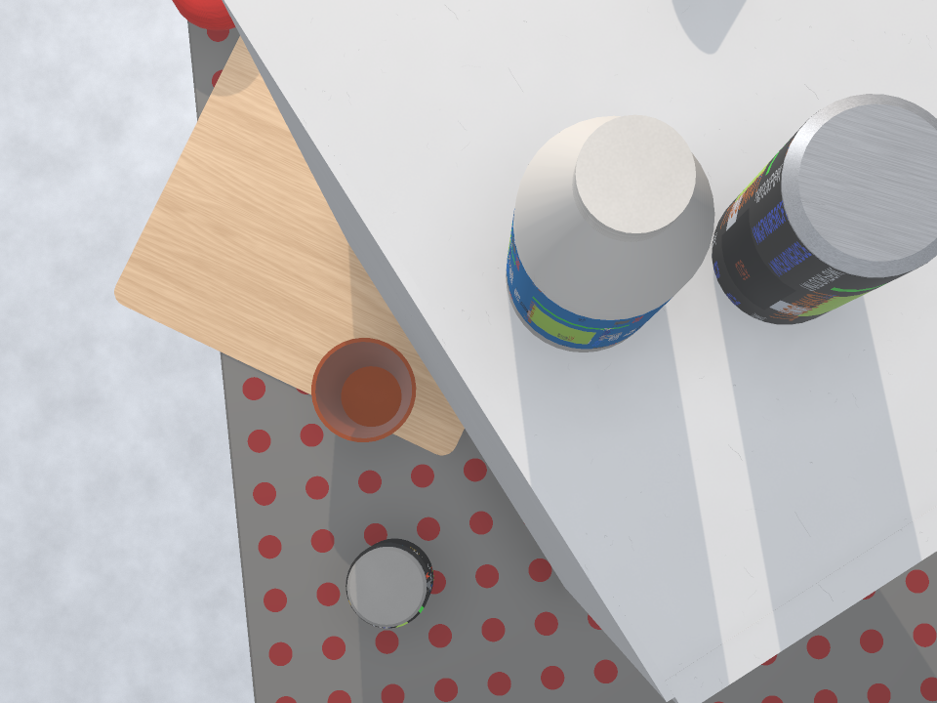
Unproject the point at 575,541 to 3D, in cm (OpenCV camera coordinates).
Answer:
(3.9, 6.9, 54.7)

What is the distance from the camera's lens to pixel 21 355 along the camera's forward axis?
6.028ft

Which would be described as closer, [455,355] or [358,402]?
[455,355]

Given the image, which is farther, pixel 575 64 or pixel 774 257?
pixel 575 64

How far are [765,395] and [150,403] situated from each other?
137.4 cm

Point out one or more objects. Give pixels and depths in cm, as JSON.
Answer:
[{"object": "jar", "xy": [389, 583], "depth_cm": 104.3}, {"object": "can", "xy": [833, 212], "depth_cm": 42.2}]

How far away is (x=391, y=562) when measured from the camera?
3.426 ft

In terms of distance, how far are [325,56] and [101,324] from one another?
1.34 m

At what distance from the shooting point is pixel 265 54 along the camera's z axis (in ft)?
1.85

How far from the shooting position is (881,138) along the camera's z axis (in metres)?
0.42

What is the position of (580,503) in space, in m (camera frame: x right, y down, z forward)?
(0.041, 0.055, 0.548)

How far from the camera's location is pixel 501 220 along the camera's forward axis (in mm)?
557

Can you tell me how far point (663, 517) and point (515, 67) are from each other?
0.18 meters

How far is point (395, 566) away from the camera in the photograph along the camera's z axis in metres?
1.04

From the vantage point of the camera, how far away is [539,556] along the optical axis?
1.16 metres

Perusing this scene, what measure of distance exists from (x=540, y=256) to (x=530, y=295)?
0.05m

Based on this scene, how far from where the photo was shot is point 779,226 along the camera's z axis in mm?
438

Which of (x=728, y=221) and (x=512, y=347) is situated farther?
(x=512, y=347)
